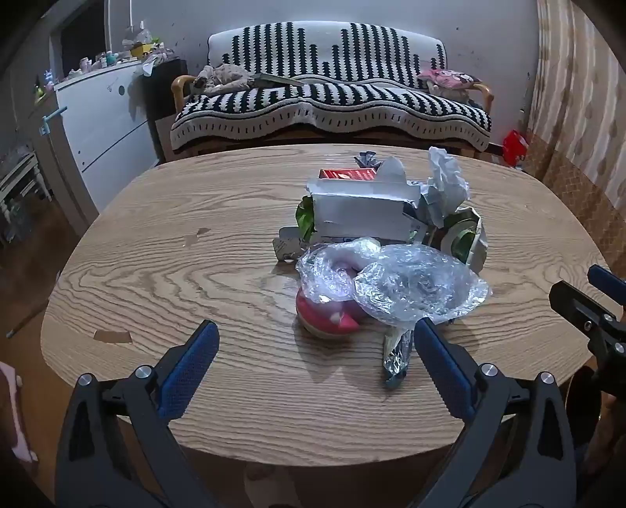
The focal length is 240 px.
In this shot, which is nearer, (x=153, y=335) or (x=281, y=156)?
(x=153, y=335)

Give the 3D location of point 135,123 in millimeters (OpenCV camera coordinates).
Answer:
(-1109, -808, 1023)

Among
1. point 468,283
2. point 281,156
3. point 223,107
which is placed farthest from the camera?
point 223,107

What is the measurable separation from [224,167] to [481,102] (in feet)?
4.834

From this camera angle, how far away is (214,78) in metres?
1.016

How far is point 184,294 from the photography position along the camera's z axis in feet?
0.757

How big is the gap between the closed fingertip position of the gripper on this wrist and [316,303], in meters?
0.048

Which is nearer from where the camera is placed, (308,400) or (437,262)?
(308,400)

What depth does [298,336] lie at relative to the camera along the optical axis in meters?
0.203

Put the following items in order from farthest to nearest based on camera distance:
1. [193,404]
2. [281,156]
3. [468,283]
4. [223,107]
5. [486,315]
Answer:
[223,107], [281,156], [486,315], [468,283], [193,404]

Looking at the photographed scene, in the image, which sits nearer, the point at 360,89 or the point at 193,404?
the point at 193,404

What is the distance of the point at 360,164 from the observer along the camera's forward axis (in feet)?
1.246

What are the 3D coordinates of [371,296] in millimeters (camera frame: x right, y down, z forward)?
(40, 30, 166)

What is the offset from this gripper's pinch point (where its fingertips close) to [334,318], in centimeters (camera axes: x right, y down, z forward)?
(1.5, 1.5, 4.6)

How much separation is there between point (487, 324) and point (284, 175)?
0.370 meters

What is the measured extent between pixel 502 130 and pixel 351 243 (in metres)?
2.530

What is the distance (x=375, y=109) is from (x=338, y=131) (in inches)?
7.74

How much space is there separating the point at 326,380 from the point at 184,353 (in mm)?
129

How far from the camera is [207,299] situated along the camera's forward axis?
0.228m

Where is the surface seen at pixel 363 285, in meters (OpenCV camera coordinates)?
(0.036, 0.023, 0.172)

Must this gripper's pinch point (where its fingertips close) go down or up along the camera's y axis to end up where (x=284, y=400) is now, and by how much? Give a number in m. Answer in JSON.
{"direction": "down", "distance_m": 0.081}

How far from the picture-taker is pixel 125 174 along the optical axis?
3.315ft

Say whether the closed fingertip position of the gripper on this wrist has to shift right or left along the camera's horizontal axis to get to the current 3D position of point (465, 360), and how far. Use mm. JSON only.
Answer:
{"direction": "right", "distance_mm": 57}

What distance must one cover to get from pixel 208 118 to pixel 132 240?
82.3cm

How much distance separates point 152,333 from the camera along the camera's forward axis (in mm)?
195

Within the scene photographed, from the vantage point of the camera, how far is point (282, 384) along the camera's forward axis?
0.172m

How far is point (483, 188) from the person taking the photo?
1.270 feet
